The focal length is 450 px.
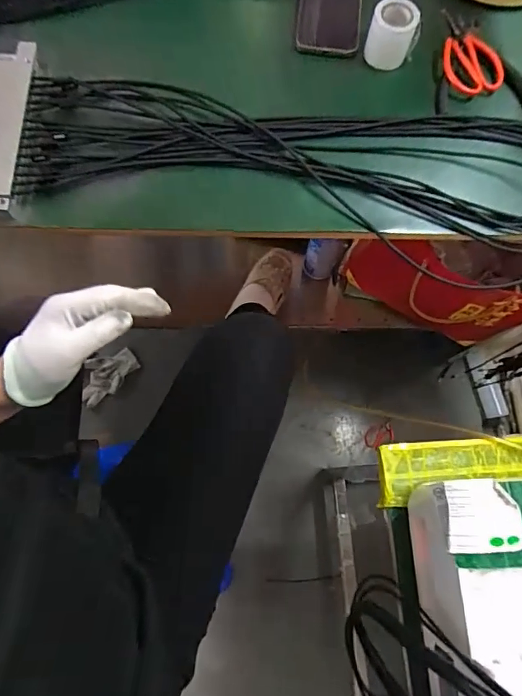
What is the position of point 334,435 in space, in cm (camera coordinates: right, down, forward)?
(20.3, 24.2, 123.7)

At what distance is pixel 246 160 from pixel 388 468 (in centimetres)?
43.4

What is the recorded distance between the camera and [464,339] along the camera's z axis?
887mm

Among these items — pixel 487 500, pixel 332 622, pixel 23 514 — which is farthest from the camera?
pixel 332 622

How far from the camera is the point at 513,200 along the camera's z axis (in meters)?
0.503

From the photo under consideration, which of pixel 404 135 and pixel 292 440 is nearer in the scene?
pixel 404 135

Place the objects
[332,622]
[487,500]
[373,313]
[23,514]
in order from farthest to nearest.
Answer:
1. [332,622]
2. [373,313]
3. [487,500]
4. [23,514]

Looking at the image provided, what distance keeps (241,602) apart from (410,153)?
1.087 m

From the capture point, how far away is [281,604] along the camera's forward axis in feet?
3.644

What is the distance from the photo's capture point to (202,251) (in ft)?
2.897

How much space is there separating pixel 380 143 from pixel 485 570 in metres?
0.472

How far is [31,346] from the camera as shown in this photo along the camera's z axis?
36.6cm

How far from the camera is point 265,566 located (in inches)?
45.75

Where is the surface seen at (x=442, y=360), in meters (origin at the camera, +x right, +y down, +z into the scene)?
(0.495, 0.036, 1.233)

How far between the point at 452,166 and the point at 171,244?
0.522m

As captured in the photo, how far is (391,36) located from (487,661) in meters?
0.668

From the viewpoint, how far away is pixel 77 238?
2.715ft

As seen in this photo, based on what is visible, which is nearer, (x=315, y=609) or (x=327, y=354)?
(x=315, y=609)

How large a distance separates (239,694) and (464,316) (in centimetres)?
96.8

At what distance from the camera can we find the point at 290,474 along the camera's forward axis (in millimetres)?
1221

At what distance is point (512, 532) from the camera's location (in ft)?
1.481

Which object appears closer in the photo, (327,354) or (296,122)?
(296,122)

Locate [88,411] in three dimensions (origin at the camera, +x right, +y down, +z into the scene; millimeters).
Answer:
(-465, 172, 1191)
